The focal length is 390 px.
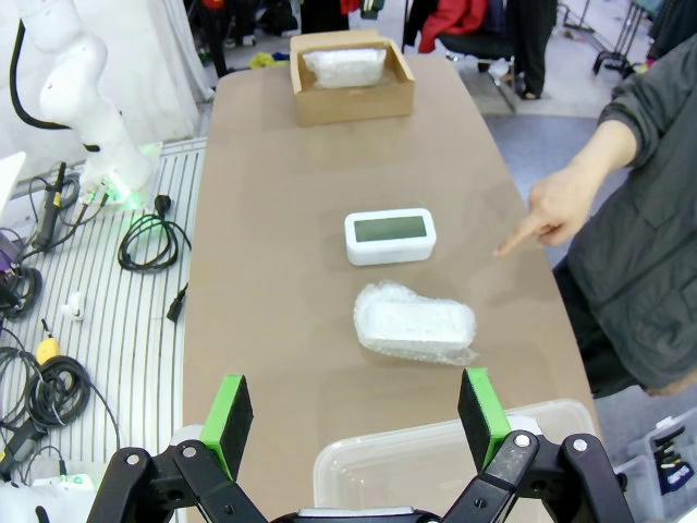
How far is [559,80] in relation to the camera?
2432 mm

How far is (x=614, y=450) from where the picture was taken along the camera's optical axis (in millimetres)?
1222

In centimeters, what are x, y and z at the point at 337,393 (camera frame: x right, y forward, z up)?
(-1.6, 52.0, -16.8)

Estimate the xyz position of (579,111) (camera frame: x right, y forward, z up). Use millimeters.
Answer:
(1581, 2242, 1082)

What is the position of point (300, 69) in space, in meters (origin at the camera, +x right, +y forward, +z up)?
(-0.115, 0.844, 0.469)

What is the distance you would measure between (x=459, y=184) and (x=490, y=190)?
0.199 feet

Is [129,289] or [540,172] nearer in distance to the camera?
[129,289]

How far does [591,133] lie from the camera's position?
2127 millimetres

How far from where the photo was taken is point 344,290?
1.963 feet

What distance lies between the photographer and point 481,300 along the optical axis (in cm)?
58.4

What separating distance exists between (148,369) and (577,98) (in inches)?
116.69

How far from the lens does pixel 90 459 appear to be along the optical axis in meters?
0.574

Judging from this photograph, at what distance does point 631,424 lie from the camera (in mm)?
1266

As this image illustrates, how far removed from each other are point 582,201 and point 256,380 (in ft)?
1.658

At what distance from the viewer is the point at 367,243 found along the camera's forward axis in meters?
0.584

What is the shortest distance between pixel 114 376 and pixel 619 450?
5.680ft

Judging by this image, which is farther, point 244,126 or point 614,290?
point 244,126

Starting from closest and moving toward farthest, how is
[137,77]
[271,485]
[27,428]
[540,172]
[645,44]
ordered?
[271,485] → [27,428] → [137,77] → [540,172] → [645,44]

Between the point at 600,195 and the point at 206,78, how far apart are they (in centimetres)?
246.9

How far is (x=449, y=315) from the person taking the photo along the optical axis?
0.483 meters

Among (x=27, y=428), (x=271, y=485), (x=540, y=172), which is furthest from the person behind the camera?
(x=540, y=172)

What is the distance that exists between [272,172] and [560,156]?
75.65 inches

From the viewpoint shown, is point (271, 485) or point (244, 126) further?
point (244, 126)
